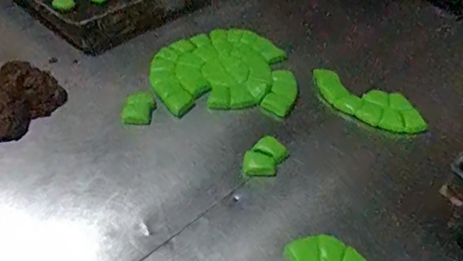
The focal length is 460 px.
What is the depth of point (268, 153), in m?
0.812
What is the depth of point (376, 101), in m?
0.924
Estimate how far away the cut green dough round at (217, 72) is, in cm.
98.8
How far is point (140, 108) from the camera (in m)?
0.876
